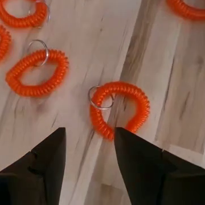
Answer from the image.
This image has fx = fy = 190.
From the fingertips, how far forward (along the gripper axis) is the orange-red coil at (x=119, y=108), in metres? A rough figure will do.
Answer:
Approx. 0.06 m
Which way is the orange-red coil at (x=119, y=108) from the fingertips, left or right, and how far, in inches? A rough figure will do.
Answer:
Right by 1 in
